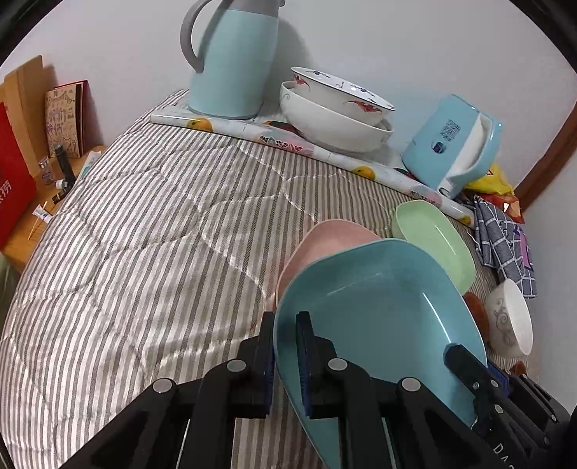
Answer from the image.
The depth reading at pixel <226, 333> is six inches.
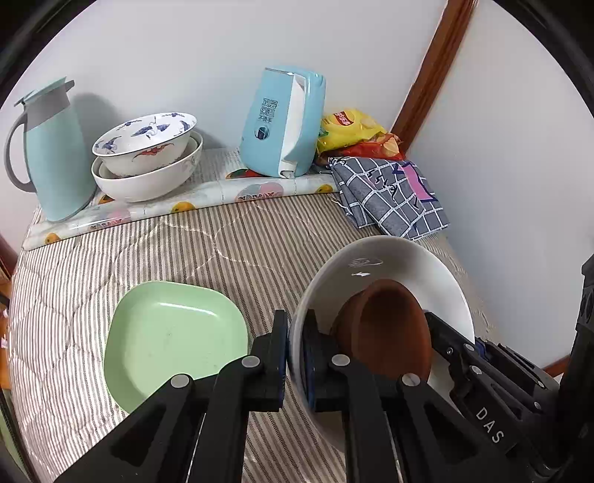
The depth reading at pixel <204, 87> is thirteen inches.
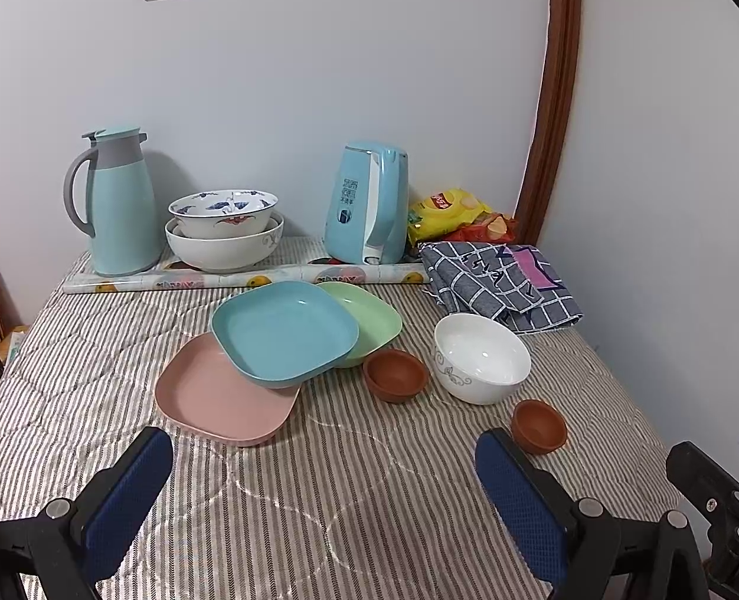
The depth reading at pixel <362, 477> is twelve inches.
